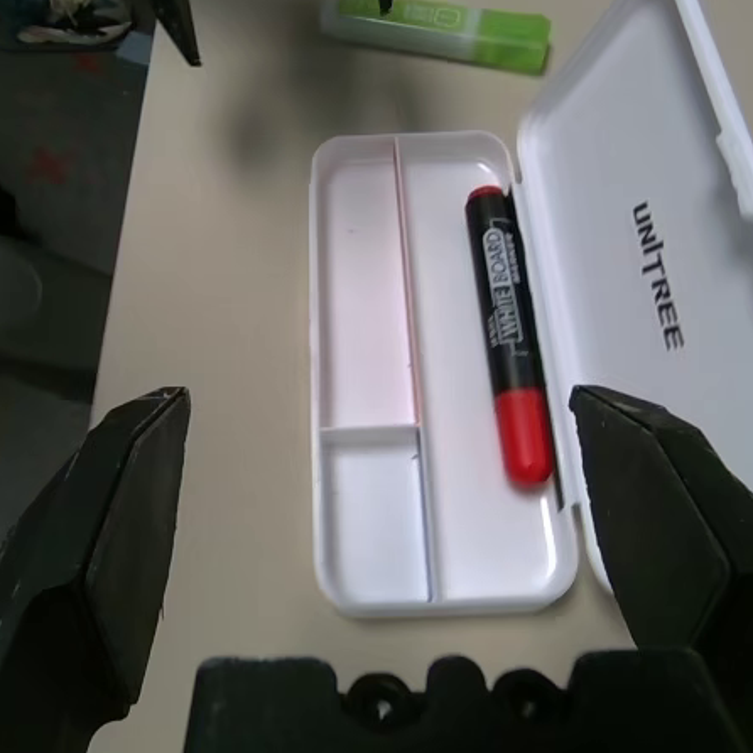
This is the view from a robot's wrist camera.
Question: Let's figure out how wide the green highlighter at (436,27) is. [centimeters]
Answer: 2.9 centimeters

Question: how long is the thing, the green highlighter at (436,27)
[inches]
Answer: 4.4 inches

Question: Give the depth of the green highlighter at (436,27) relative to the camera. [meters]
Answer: 0.319 meters

